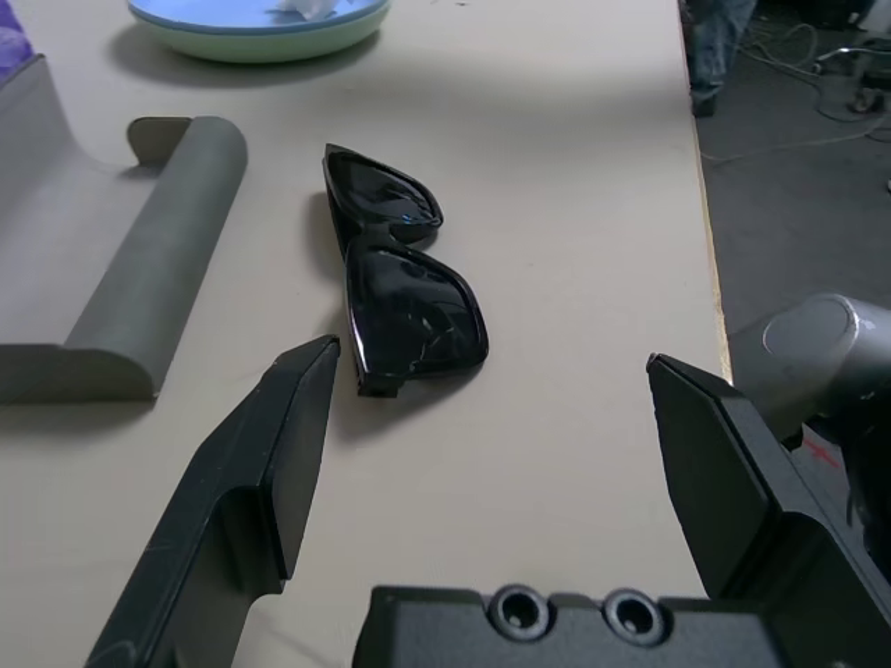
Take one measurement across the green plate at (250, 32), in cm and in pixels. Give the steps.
Real size: about 15.1 cm
Opposite edges: (152, 32), (376, 32)
Apparent size = 376 - 152 = 224 px
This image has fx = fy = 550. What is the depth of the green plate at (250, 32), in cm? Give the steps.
Depth = focal length * real size / apparent size = 550 * 15.1 / 224 = 37.1 cm
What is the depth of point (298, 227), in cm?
25.6
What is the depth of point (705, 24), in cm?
170.1
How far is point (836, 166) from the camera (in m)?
1.702
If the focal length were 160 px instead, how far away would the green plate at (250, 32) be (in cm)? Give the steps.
Depth = focal length * real size / apparent size = 160 * 15.1 / 224 = 10.8 cm
